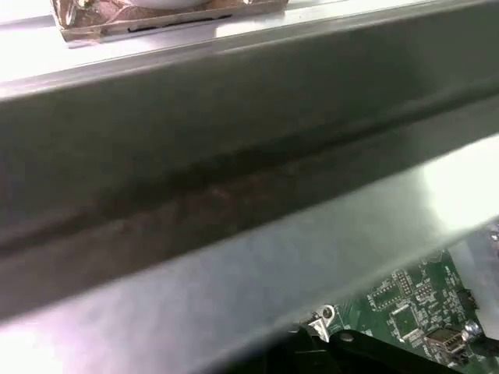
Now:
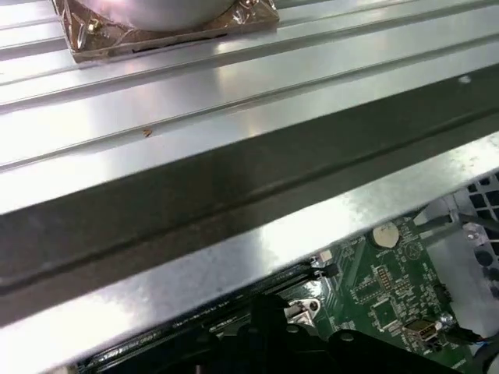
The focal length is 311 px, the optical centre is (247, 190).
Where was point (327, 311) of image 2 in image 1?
[342, 319]
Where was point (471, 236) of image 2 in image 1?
[494, 237]
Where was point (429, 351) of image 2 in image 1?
[454, 363]
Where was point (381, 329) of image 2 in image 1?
[401, 338]
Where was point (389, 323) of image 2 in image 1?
[410, 332]
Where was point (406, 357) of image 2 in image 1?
on the gripper
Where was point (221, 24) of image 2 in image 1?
[226, 3]
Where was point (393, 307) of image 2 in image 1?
[414, 314]
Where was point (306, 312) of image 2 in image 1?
[320, 320]
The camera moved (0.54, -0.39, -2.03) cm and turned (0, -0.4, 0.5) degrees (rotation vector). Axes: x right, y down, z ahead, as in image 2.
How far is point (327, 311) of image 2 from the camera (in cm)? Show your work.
Same point in image 1: (342, 319)
Lens distortion: small
Without the rotation = (342, 319) rotated by (0, 0.4, -0.5) degrees = (346, 318)
Disparity in x = 346 − 327 = 19 px
Pixels from centre = 346 − 247 = 99 px
Depth = (focal length × move right − pixels from centre × move ahead) / disparity = (311 × 0.54 − 99 × (-2.03)) / 19 = (167.94 − (-200.97)) / 19 = 368.91 / 19 = 19.4 cm
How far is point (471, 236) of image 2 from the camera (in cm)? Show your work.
Same point in image 1: (494, 237)
Lens distortion: small
Without the rotation = (494, 237) rotated by (0, 0.4, -0.5) degrees = (498, 235)
Disparity in x = 498 − 471 = 27 px
Pixels from centre = 498 − 247 = 251 px
Depth = (focal length × move right − pixels from centre × move ahead) / disparity = (311 × 0.54 − 251 × (-2.03)) / 27 = (167.94 − (-509.53)) / 27 = 677.47 / 27 = 25.1 cm
